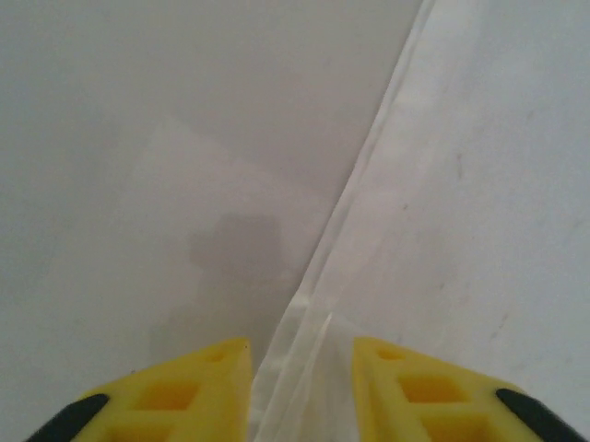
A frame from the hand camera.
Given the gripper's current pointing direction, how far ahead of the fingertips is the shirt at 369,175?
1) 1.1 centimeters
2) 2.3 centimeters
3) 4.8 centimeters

3) 4.8 centimeters

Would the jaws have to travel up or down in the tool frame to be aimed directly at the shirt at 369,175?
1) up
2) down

1) up

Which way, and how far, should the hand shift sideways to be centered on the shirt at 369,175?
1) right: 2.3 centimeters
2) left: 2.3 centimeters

1) right: 2.3 centimeters

